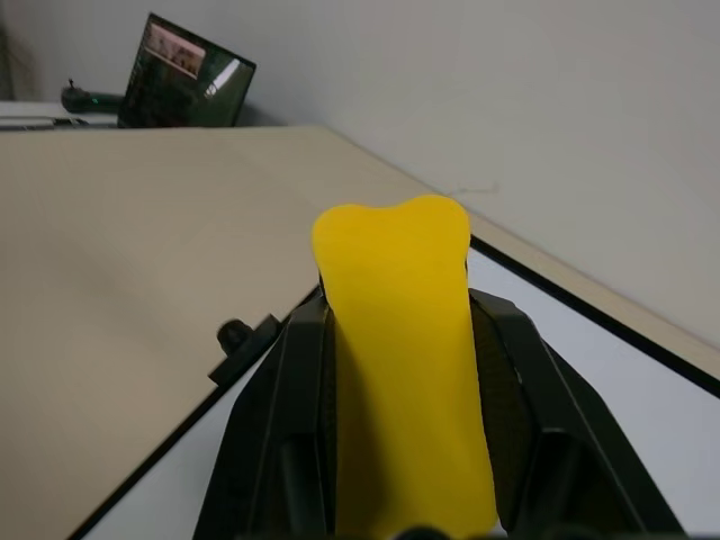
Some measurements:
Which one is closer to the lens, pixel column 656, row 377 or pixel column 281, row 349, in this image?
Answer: Looks like pixel column 281, row 349.
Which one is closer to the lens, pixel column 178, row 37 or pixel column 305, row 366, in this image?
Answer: Looks like pixel column 305, row 366.
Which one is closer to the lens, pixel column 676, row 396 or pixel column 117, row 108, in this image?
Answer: Looks like pixel column 676, row 396.
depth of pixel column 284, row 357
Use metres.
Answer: Looks like 0.073 m.
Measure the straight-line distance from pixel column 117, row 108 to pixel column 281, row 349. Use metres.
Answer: Just about 0.934 m.
